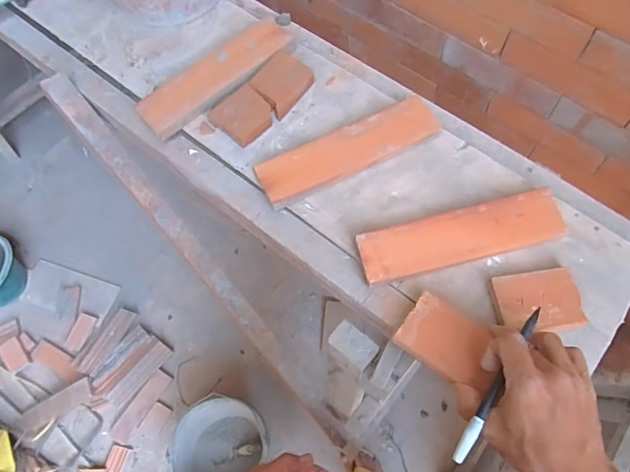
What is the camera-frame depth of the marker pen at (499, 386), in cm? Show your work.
Opposite edges: (540, 307), (456, 464)
True size across the view ~ 15.4 cm
Size in pixels = sqrt((540 - 456)**2 + (464 - 307)**2) = 178 px
Focal length ~ 430 px
Distance = focal length * true size / size in pixels = 430 * 15.4 / 178 = 37.2 cm
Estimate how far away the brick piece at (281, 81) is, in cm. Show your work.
Opposite edges: (301, 62), (265, 101)
True size across the view ~ 6.8 cm
Size in pixels = sqrt((301 - 265)**2 + (101 - 62)**2) = 53 px
Distance = focal length * true size / size in pixels = 430 * 6.8 / 53 = 55.2 cm
